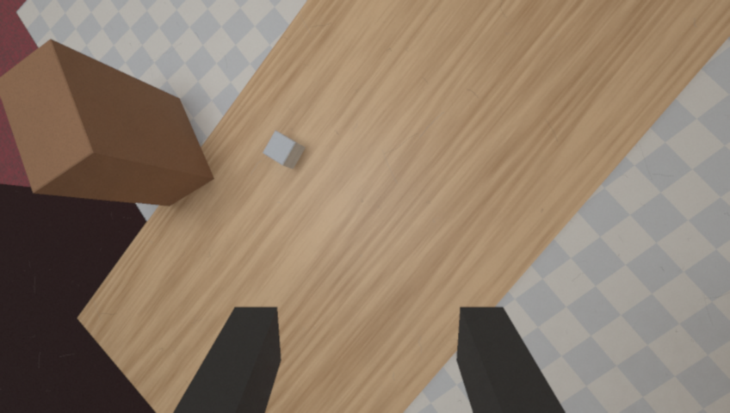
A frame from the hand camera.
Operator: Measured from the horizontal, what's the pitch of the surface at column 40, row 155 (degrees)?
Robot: 0
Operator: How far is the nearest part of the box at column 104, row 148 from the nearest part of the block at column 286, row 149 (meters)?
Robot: 0.07
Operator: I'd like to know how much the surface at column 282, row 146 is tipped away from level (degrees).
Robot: 0
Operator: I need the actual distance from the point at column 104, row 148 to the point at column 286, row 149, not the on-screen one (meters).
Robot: 0.15
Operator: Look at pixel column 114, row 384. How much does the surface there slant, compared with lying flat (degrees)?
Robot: 90
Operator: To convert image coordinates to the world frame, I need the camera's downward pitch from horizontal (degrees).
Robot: 74
